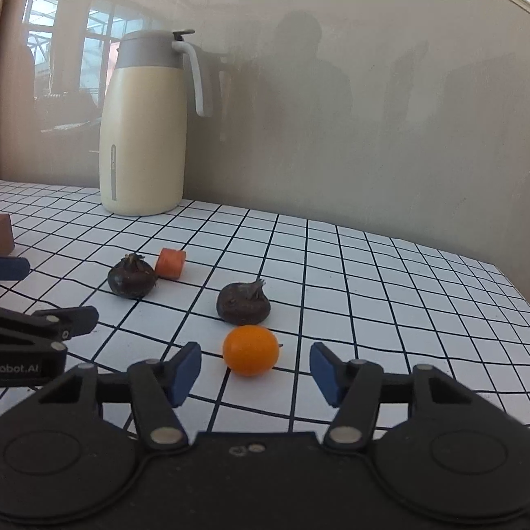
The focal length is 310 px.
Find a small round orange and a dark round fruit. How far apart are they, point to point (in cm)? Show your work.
Small round orange: at (249, 348), depth ≈ 19.1 cm
Dark round fruit: at (132, 278), depth ≈ 24.7 cm
Gap across the image ≈ 11.2 cm
Depth gap = 24.7 - 19.1 = 5.6 cm
Distance = √(gap across the image² + depth gap²) = √(11.2² + 5.6²) = 12.5 cm
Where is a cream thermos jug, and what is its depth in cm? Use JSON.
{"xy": [145, 105], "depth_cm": 33.4}
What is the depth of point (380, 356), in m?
0.234
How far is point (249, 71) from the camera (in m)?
0.405
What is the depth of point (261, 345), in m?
0.192
